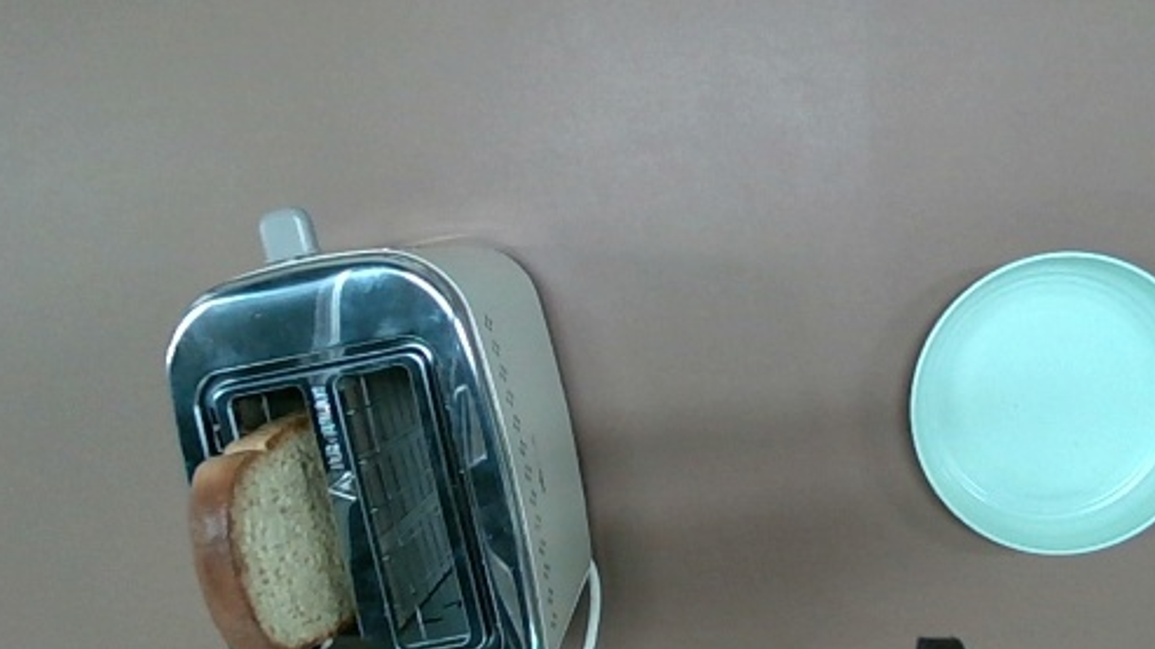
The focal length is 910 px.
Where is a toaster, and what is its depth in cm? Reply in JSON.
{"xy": [415, 352], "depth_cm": 42.5}
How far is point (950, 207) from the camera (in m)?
0.596
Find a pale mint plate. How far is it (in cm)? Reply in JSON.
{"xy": [1062, 399], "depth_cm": 60.1}
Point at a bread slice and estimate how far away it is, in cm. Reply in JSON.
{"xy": [270, 568], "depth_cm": 40.7}
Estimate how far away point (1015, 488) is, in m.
0.607
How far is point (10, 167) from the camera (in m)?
0.600
